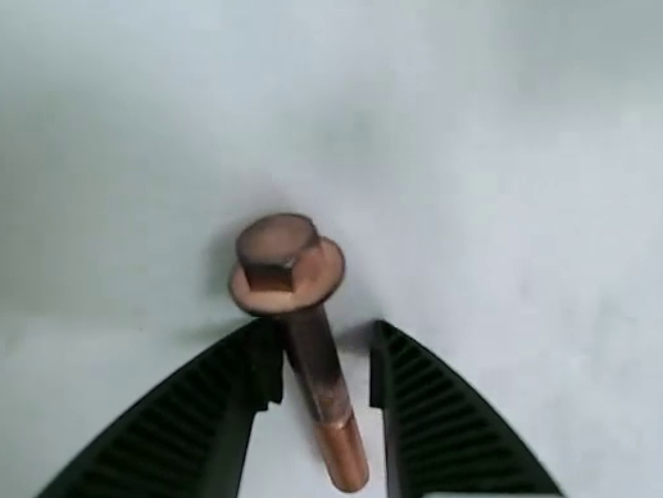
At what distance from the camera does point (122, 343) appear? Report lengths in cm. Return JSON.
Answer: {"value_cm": 12.3}
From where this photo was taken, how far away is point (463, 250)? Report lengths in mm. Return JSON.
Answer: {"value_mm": 116}
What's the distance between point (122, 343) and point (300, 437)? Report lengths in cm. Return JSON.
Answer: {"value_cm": 4.9}
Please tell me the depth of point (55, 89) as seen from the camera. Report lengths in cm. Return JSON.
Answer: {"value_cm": 9.5}
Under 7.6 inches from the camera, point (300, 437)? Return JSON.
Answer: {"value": true}
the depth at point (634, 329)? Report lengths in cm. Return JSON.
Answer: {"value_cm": 12.8}
